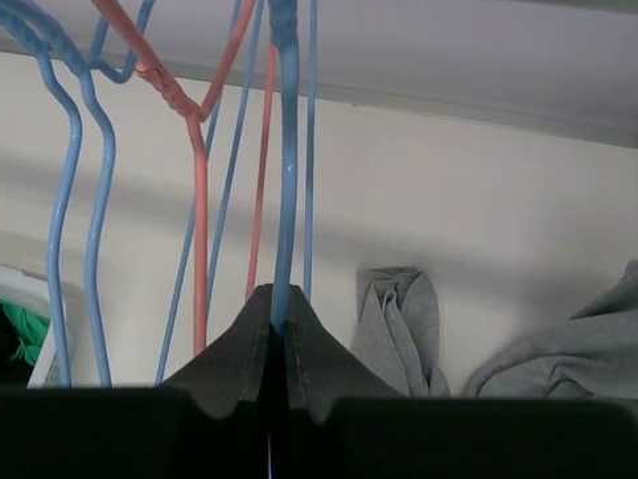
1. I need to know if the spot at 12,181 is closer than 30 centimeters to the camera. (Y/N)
N.
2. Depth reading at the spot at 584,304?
I'd estimate 54 centimeters.
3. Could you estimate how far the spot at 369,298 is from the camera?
53 centimeters or so.
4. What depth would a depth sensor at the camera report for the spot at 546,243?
I'd say 56 centimeters.
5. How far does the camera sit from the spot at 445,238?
57 centimeters.
